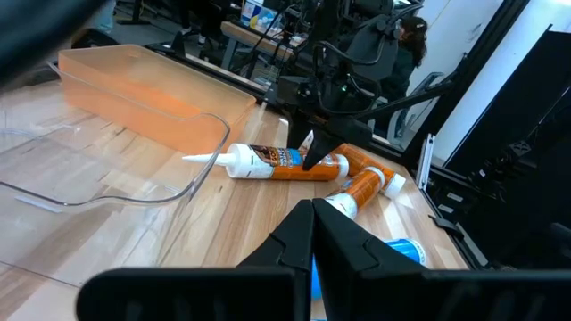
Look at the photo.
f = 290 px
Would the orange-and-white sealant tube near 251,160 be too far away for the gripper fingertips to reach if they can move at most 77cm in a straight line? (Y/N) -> N
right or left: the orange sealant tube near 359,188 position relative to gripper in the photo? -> right
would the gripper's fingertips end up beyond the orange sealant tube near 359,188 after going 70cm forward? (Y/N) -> Y
